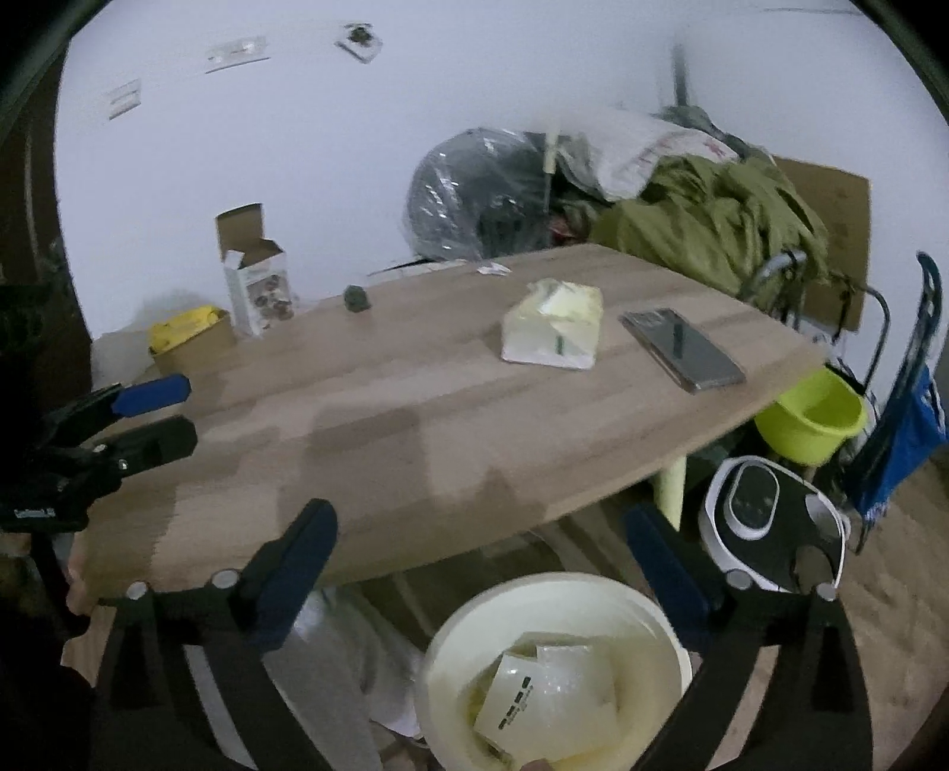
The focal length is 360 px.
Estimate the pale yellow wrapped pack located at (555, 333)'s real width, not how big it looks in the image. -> 9.3 centimeters or so.
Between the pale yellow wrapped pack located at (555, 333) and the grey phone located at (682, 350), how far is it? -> About 13.9 centimeters apart.
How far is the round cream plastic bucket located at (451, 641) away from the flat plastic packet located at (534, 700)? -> Roughly 12.8 centimeters in a straight line.
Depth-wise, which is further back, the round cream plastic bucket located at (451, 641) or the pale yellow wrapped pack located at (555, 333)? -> Farther: the pale yellow wrapped pack
